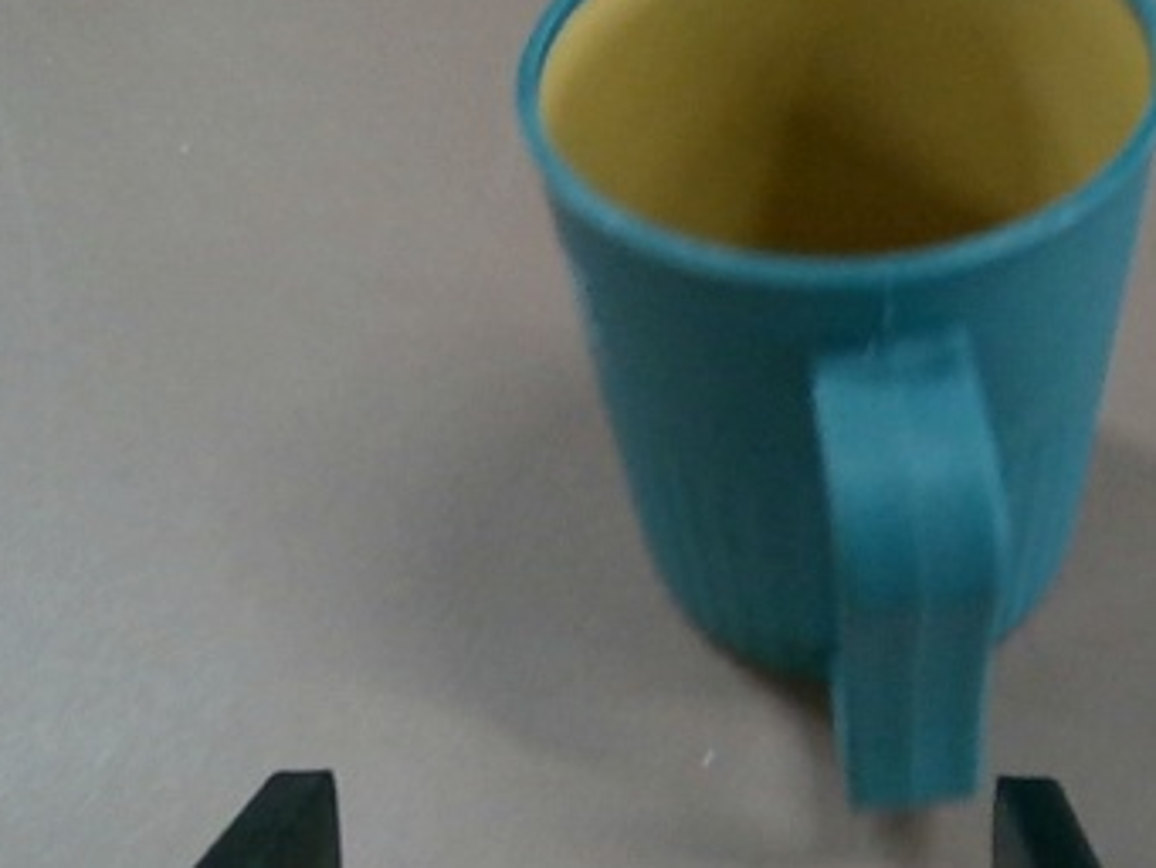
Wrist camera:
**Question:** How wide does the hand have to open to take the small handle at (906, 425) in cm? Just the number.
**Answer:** 1.7

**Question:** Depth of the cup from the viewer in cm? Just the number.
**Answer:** 21.0

